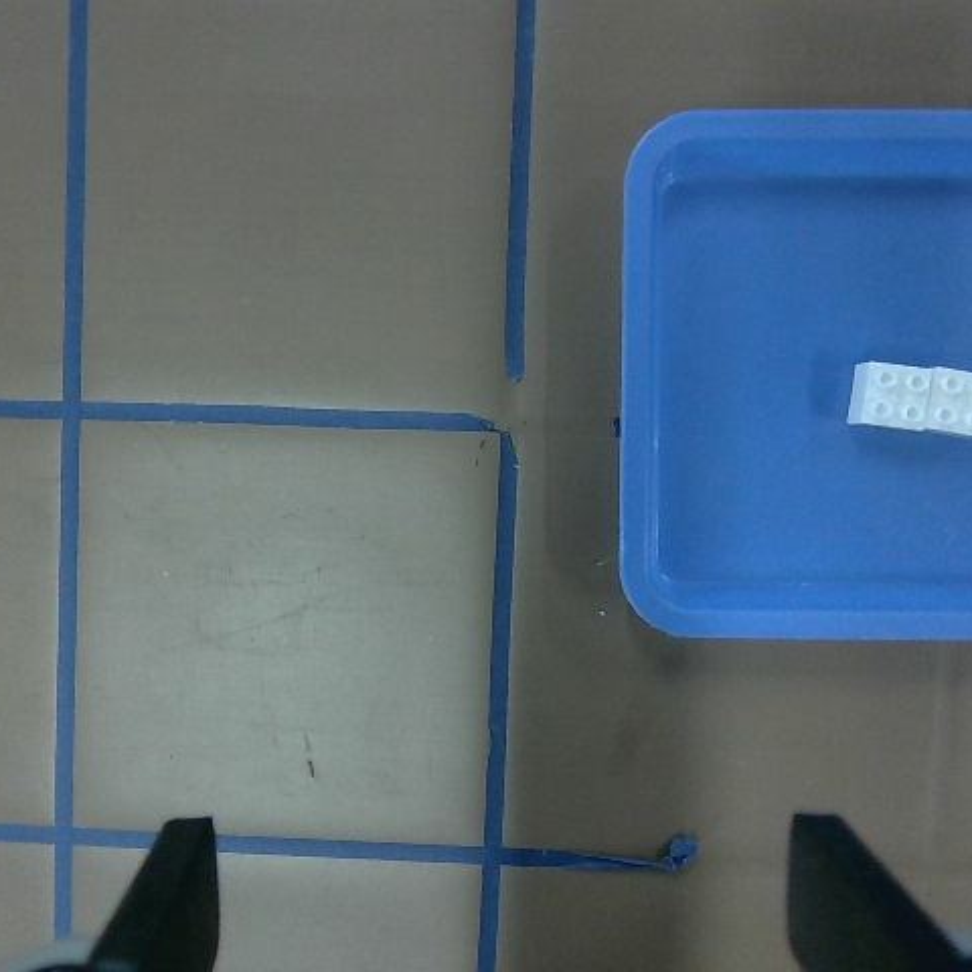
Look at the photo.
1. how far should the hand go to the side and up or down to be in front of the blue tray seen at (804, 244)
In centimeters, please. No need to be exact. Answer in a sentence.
Relative to where the gripper currently aims, the blue tray lies 18 cm right and 15 cm up.
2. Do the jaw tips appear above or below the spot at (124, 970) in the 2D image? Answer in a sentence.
In the 2D image, the jaw tips are above the spot at (124, 970).
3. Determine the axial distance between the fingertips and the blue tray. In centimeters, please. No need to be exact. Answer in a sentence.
Counting only the direction the gripper points, the blue tray is ahead of the jaw tips by 36 cm.
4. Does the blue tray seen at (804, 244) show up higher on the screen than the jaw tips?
Yes.
